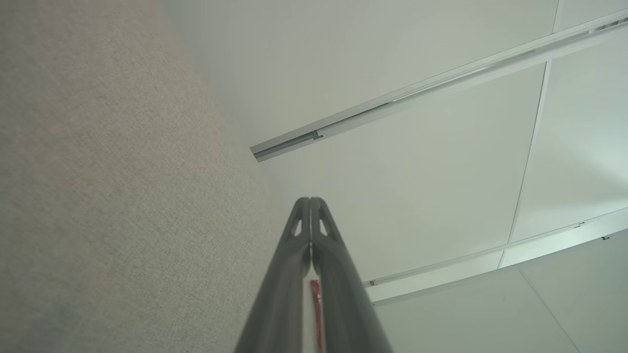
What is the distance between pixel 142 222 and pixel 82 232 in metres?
0.042

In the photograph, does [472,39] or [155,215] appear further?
[472,39]

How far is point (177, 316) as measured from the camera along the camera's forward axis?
191 millimetres

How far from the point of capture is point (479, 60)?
549 millimetres

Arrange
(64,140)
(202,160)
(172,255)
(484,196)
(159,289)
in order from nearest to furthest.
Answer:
1. (64,140)
2. (159,289)
3. (172,255)
4. (202,160)
5. (484,196)

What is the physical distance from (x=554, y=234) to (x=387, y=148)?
859 mm

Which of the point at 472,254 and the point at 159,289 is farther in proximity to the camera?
the point at 472,254

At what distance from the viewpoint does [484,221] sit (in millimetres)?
889

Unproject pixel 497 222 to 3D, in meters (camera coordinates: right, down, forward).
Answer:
(0.702, 0.138, 0.898)

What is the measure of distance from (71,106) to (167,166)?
8.4 centimetres

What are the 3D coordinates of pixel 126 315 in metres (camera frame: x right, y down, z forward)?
(-0.127, 0.087, 0.156)

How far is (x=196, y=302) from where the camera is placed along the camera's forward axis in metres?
0.213

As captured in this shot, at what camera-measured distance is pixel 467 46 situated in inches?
21.10

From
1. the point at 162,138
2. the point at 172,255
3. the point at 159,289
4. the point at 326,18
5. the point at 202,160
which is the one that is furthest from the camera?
the point at 326,18

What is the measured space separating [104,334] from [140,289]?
1.32 inches

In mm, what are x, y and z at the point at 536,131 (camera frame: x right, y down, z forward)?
(665, -166, 688)

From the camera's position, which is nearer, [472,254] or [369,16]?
[369,16]

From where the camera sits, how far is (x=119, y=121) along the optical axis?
0.629ft

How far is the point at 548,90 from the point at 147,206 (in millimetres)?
929

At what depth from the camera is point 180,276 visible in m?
0.205

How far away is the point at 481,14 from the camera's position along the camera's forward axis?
0.497 metres

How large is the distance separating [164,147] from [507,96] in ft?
2.616

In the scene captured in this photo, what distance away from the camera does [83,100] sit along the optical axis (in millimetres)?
167
